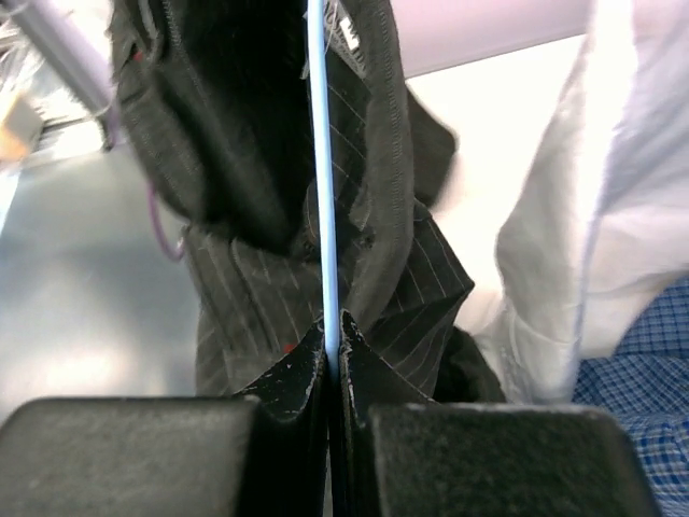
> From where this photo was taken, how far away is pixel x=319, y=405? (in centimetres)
Pixel x=319, y=405 sits about 7.4 centimetres away.
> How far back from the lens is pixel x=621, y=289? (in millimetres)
377 millimetres, roughly.
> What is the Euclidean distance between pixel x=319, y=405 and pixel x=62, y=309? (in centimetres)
Approximately 63.1 centimetres.
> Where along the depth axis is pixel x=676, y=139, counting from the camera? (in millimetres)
Estimated at 266 millimetres.
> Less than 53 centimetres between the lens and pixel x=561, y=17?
No.
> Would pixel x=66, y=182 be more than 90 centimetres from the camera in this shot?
No.
